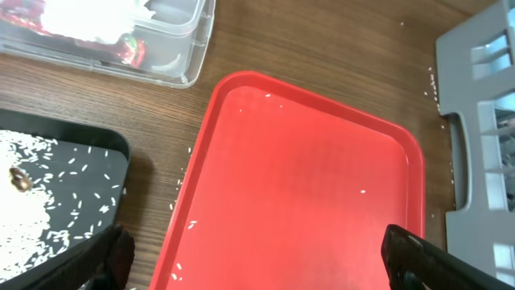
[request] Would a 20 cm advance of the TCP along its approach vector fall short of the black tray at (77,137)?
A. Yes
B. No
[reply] B
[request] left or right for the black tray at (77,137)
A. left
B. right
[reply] A
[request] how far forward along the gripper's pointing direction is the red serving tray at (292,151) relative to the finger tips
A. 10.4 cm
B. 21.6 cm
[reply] B
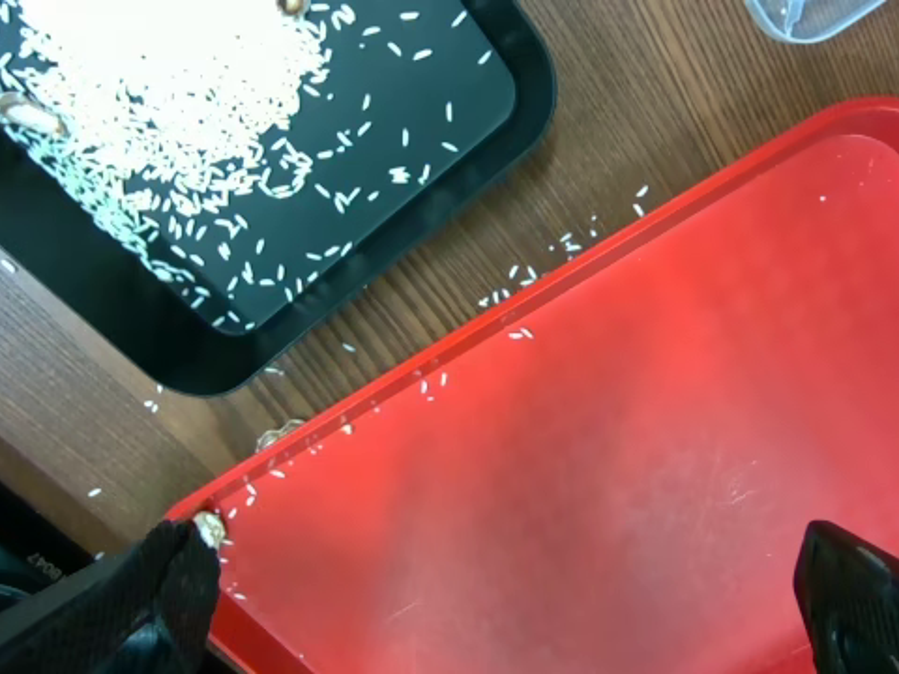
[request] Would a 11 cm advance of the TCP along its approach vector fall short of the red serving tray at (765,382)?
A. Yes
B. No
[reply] A
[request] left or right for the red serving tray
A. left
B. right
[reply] B
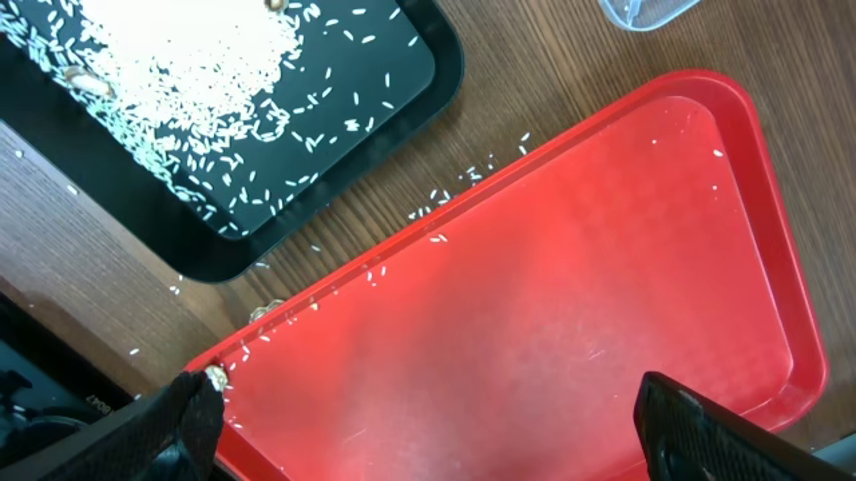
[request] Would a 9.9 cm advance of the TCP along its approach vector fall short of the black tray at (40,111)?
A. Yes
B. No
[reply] A
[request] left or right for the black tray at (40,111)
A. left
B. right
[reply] A
